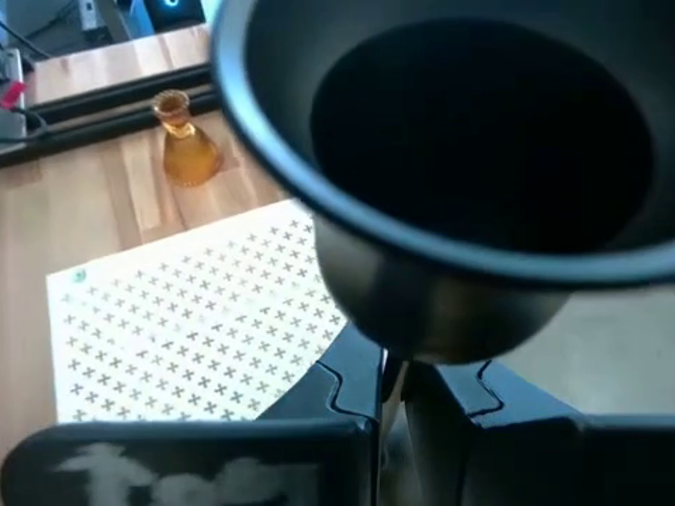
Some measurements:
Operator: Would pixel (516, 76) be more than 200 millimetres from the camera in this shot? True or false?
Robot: False.
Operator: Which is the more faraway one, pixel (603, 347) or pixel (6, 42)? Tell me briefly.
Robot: Measured from the camera, the farther of pixel (603, 347) and pixel (6, 42) is pixel (603, 347).
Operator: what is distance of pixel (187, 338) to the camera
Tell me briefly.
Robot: Measured from the camera, pixel (187, 338) is 295 millimetres away.
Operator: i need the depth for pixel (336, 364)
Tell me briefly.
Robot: Pixel (336, 364) appears at a camera distance of 74 millimetres.
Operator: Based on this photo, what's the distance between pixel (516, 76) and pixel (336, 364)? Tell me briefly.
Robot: A straight line from pixel (516, 76) to pixel (336, 364) would be 59 millimetres long.
